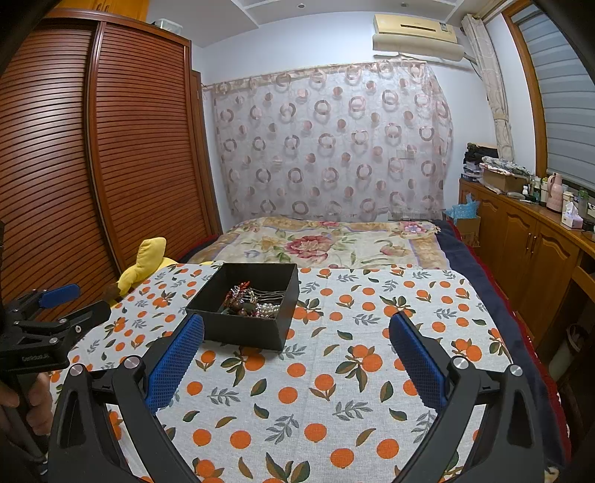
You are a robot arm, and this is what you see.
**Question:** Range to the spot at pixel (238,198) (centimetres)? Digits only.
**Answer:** 232.8

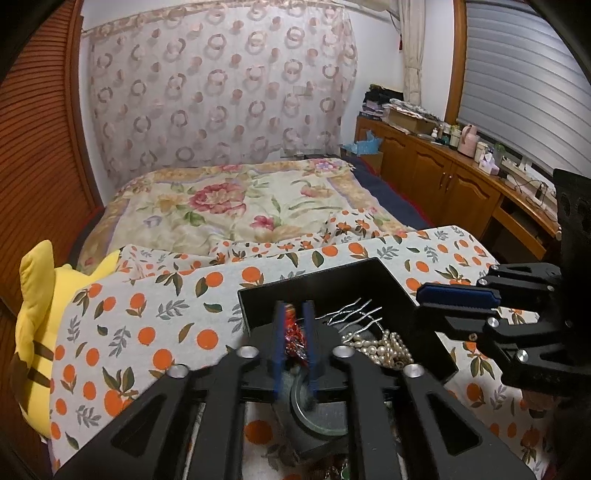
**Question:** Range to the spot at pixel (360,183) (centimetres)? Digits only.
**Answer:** 112.4

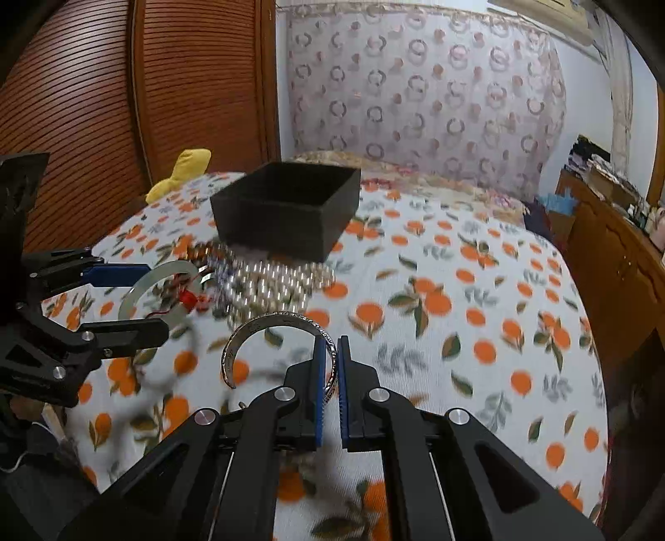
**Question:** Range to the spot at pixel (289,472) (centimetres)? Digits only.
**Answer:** 11.1

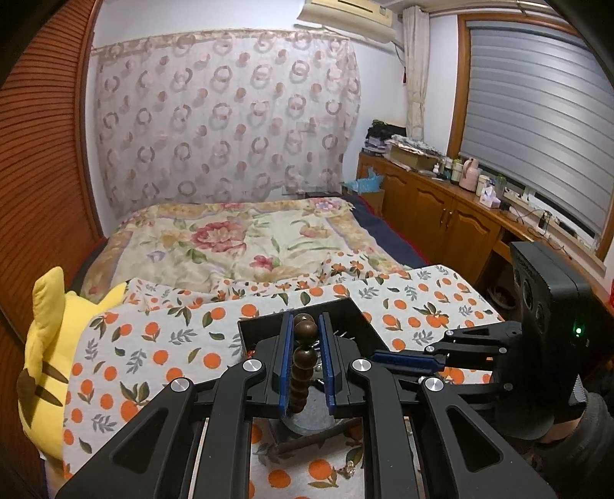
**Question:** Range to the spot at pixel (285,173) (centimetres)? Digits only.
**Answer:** 198.5

